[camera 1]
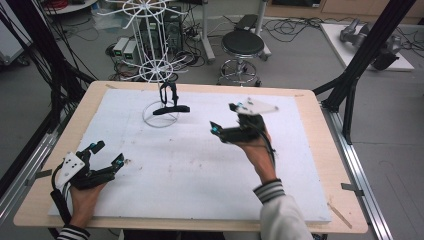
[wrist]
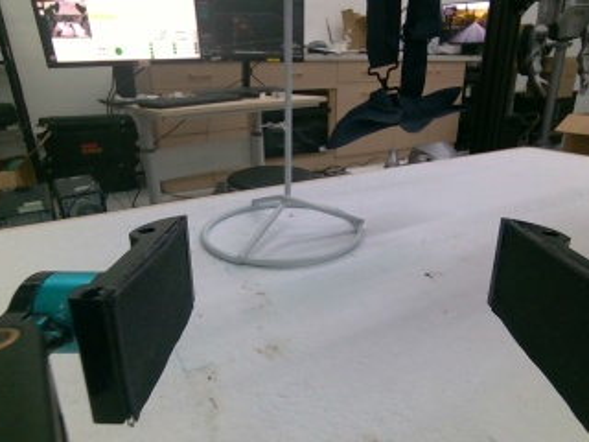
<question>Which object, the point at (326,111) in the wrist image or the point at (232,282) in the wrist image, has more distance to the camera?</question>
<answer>point at (326,111) in the wrist image</answer>
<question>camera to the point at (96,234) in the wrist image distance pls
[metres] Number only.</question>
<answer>0.381</answer>
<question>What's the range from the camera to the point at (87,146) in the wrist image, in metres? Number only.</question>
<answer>2.145</answer>
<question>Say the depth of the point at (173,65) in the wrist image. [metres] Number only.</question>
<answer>1.828</answer>
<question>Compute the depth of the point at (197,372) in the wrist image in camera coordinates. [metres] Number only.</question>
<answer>0.198</answer>
